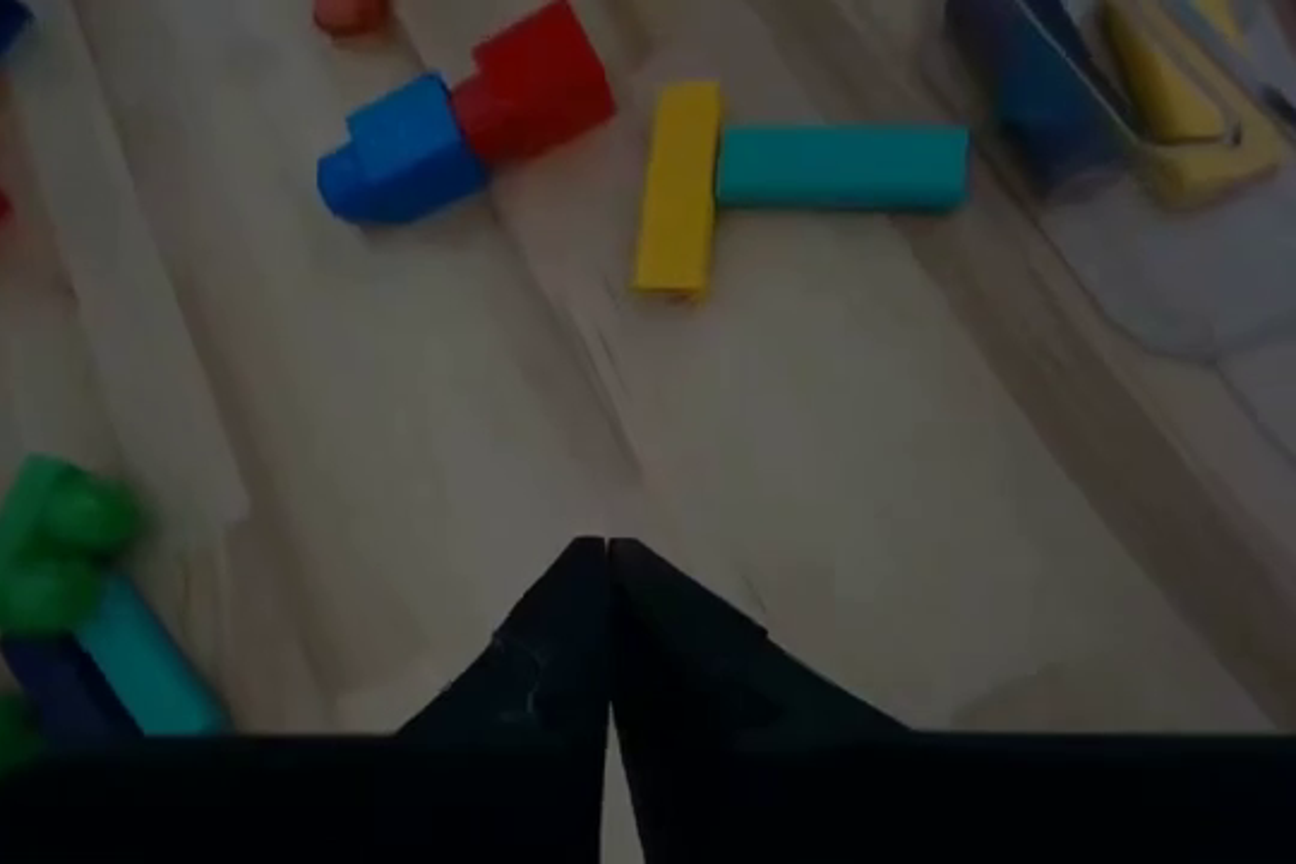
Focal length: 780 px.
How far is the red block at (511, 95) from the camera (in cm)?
26.3
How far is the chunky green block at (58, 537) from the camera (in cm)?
27.0
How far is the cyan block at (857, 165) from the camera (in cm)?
23.7
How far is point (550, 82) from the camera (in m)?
0.26
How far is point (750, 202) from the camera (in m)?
0.26
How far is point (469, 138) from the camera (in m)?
0.28
